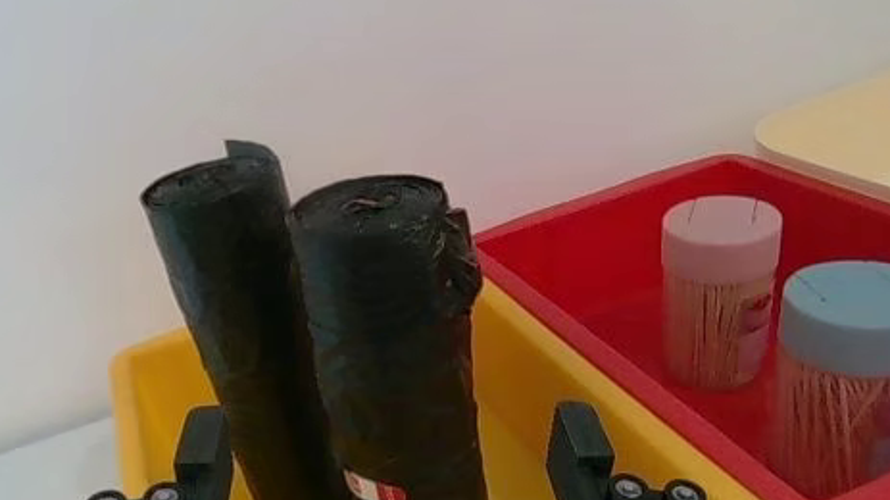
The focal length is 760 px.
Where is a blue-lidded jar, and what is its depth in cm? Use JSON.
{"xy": [858, 368], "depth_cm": 25.9}
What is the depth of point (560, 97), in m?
0.46
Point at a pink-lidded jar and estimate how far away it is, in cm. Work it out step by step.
Location: (717, 277)
Endpoints: (721, 195), (721, 391)
Apparent size = 391 - 195 = 196 px
Physical size ≈ 9.2 cm
Distance = focal length · physical size / apparent size = 760 · 9.2 / 196 = 35.7 cm
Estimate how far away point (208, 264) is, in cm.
25.1
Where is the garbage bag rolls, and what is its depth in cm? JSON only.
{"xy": [395, 397], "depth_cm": 21.6}
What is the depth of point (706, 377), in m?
0.36
